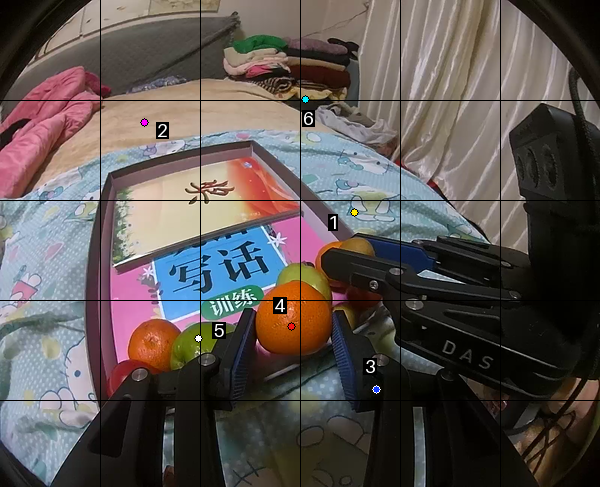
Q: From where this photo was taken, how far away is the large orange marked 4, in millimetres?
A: Roughly 102 mm
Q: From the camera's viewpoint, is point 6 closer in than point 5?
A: No
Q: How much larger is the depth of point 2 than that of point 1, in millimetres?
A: Roughly 195 mm
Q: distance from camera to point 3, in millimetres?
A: Roughly 64 mm
